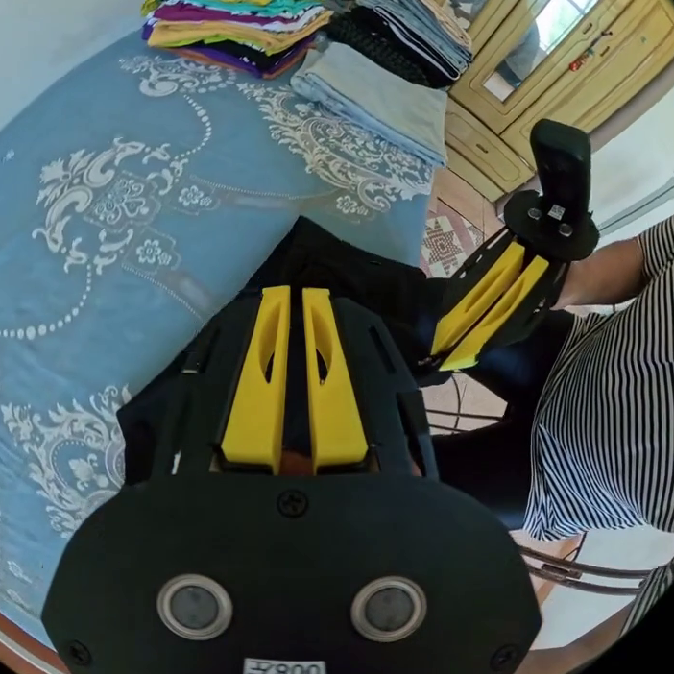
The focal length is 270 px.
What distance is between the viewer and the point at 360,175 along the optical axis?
1.454 feet

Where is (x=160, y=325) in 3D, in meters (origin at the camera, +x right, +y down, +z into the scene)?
(-0.219, -0.009, 0.292)

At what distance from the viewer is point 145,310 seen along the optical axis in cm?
28.6

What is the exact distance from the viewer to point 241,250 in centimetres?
34.5

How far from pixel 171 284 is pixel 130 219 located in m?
0.13

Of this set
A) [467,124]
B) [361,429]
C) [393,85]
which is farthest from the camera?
[467,124]

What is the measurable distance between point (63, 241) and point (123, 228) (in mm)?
102

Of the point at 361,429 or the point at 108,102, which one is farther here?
the point at 108,102

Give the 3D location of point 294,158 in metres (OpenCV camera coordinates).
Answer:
(-0.066, -0.308, 0.401)

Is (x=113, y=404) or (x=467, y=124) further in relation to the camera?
(x=467, y=124)

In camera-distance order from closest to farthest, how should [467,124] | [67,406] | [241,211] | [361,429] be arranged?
[361,429], [67,406], [241,211], [467,124]

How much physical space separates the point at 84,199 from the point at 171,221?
16.2 centimetres

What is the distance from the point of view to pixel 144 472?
0.771 feet

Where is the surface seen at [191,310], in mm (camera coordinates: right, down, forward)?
(-184, -31, 310)

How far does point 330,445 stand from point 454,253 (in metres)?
1.44

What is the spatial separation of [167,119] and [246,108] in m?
0.16

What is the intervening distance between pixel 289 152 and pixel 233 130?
0.372 feet

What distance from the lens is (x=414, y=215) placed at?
1.540ft

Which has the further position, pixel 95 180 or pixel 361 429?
pixel 95 180

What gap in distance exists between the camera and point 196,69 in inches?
13.89

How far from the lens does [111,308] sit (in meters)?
0.27

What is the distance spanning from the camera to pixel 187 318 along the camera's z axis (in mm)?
307

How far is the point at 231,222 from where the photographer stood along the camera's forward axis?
34.5cm
